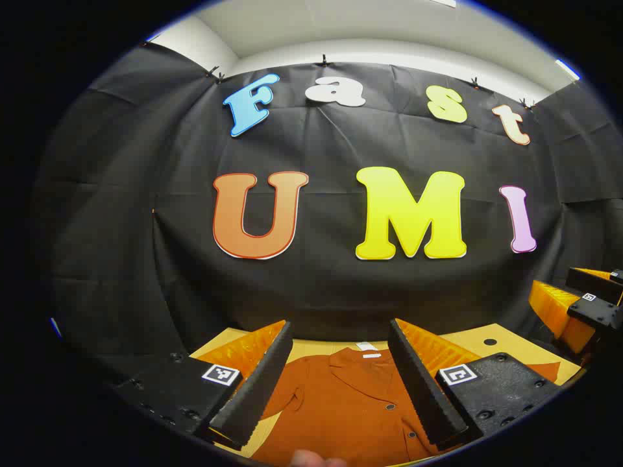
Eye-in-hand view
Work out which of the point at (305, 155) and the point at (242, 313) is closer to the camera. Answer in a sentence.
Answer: In the comparison between the point at (305, 155) and the point at (242, 313), the closer to the camera is the point at (305, 155).
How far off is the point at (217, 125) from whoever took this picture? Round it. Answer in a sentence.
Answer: The range from the camera to the point at (217, 125) is 20 in.
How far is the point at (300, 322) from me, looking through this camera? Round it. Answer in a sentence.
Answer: The camera is separated from the point at (300, 322) by 22 in.
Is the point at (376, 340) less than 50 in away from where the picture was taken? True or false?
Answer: true
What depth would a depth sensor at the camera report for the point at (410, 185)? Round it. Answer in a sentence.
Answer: From the lens, the point at (410, 185) is about 17 in away.
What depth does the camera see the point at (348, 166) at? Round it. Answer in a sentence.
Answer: The depth of the point at (348, 166) is 18 in.
